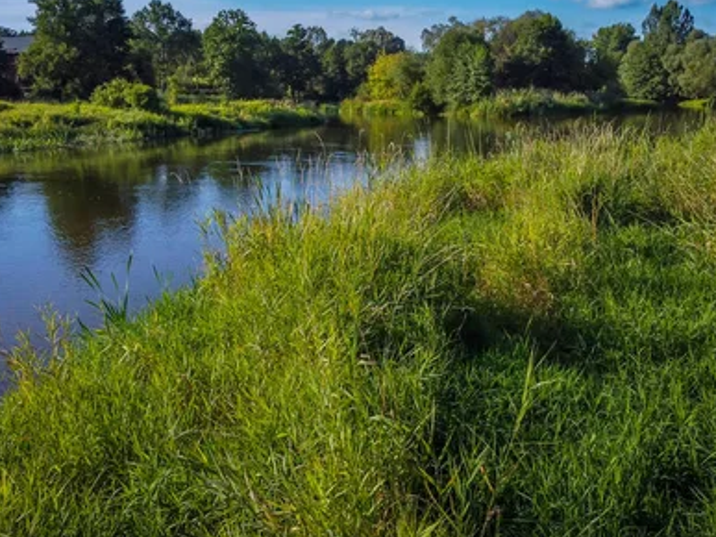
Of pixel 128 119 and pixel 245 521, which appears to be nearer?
pixel 245 521

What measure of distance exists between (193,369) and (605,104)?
58.6m

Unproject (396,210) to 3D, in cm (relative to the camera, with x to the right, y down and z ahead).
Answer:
(36, -54, 608)

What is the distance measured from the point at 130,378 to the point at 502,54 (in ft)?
226

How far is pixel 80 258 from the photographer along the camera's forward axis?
9.62 m

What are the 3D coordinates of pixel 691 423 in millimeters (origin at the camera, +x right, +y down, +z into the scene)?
(1536, 708, 3106)

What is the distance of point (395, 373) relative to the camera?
10.3 ft

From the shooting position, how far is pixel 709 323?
4111 mm

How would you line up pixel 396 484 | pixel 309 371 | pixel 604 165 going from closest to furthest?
pixel 396 484, pixel 309 371, pixel 604 165

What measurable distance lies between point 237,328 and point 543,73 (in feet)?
222

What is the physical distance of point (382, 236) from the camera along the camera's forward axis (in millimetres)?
4580

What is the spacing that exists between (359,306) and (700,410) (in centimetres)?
179

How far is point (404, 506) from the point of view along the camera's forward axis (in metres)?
2.30

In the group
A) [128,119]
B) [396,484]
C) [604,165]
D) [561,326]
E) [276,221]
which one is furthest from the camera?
[128,119]

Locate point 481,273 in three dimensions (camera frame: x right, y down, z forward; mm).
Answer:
(957, 31, 5134)

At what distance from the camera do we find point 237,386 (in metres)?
3.53

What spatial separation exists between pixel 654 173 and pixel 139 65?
152 ft

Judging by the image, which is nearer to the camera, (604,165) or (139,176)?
(604,165)

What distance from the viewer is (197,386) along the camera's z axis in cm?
360

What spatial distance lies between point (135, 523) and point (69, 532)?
0.26 meters

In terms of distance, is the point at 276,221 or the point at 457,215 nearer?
the point at 276,221

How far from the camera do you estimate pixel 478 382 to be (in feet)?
11.7

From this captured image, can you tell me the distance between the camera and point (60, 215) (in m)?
13.1
